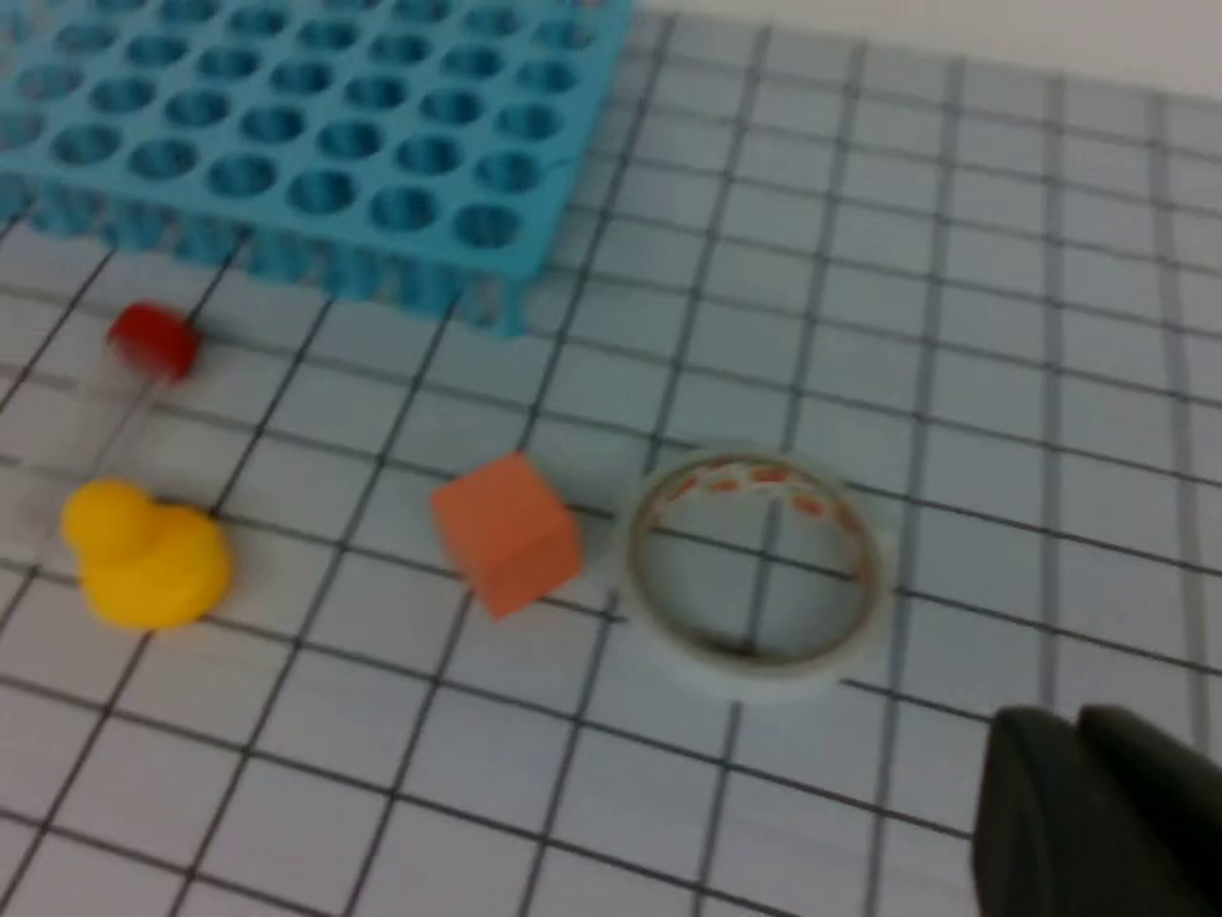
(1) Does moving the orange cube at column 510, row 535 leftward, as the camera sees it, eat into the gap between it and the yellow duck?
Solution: Yes.
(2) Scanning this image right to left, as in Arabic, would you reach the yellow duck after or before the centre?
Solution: After.
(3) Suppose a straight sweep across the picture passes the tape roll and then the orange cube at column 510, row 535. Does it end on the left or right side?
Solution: Left.
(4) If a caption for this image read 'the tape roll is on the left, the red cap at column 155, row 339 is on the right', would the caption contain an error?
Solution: Yes.
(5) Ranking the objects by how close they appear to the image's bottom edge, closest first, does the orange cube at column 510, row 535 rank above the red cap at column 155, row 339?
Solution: Yes.
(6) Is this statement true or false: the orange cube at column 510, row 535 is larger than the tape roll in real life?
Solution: False.
